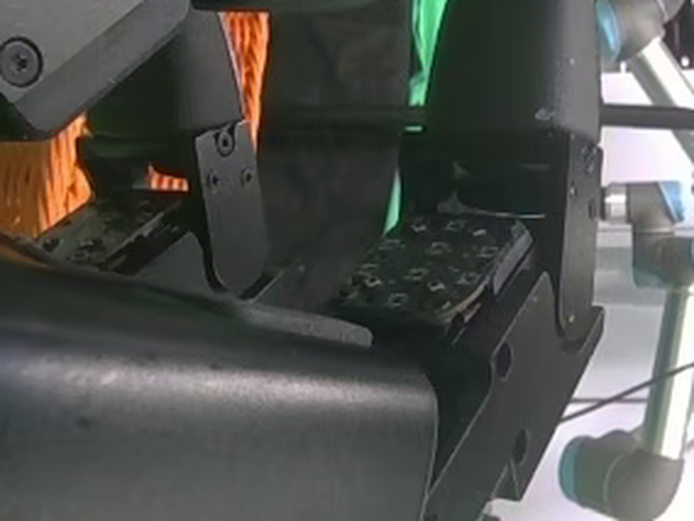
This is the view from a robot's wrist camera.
Compare the depth of pixel <612, 47> and pixel <477, 331>; which is closer to the camera? -> Pixel <477, 331>
Compare the depth of pixel <394, 91> and pixel <460, 343>; which is closer to the camera? -> Pixel <460, 343>
Compare the depth of pixel <167, 465> and pixel <218, 265>; which is closer to the camera? -> Pixel <167, 465>
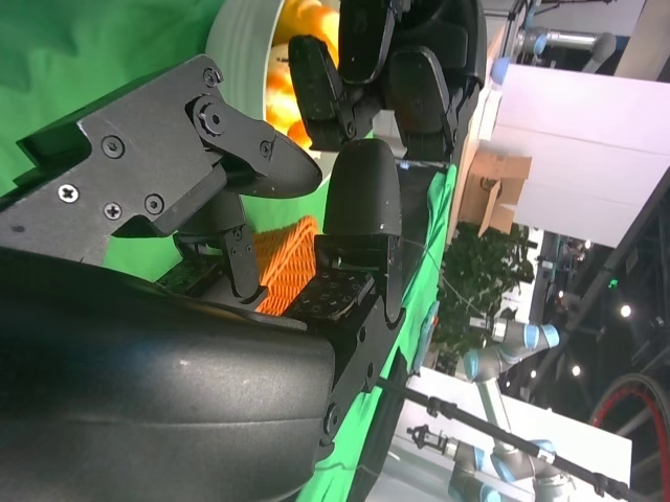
Compare the depth of pixel <257, 28> and pixel <338, 92>; which is closer to the camera? -> Pixel <338, 92>
Compare the depth of pixel <537, 302> and pixel <513, 211>; which is closer to the camera? -> Pixel <513, 211>
Compare the depth of pixel <177, 31> and pixel <538, 366>; which is closer to the camera? -> Pixel <177, 31>
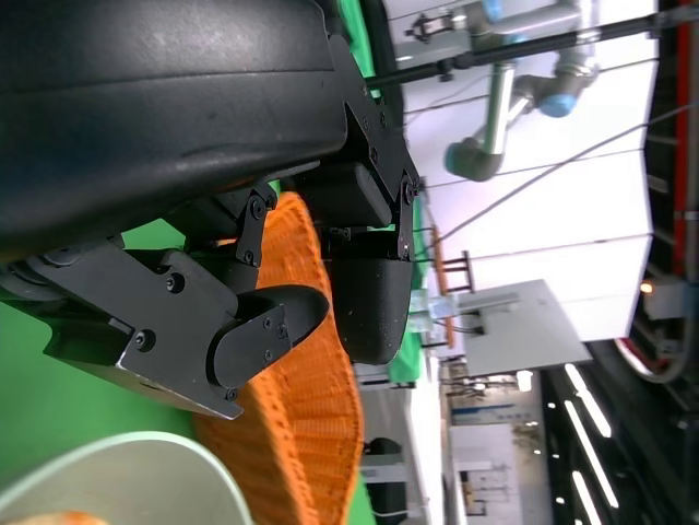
Compare the depth of pixel <469, 286> and pixel <632, 363>; which is closer to the camera? -> Pixel <469, 286>
Compare the depth of pixel <626, 496> and pixel <327, 410>; which is closer to the camera? -> Pixel <327, 410>
Compare the depth of pixel <416, 72> and pixel <471, 500>; which is closer to the camera? -> Pixel <416, 72>
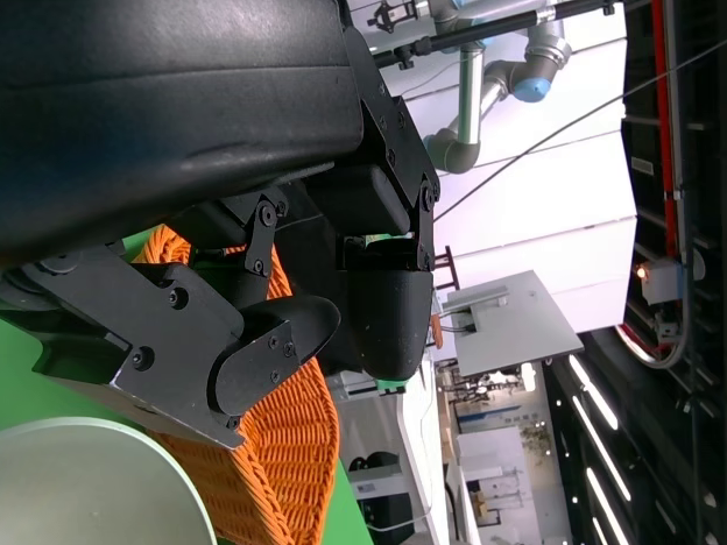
Compare the depth of pixel <524, 525> and pixel <276, 531>; which is closer to the camera? -> Pixel <276, 531>
Compare the depth of pixel <591, 363> and pixel <362, 492>; which is closer to the camera? -> Pixel <362, 492>
Compare the depth of pixel <176, 514> and pixel <706, 424>; which is closer to the camera? -> Pixel <176, 514>
